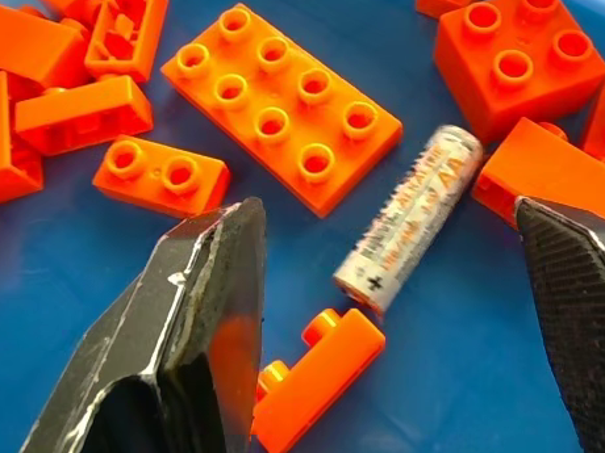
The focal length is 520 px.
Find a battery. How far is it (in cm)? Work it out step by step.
Pixel: (383, 259)
Opposite edges: (355, 299), (466, 132)
Size in pixels = √((466 − 355)² + (299 − 132)²) = 201 px
Real size ≈ 4.8 cm
Depth = focal length × real size / size in pixels = 520 × 4.8 / 201 = 12.4 cm
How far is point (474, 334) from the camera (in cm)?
11.7
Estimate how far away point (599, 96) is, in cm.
13.2
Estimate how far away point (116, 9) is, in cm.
14.9
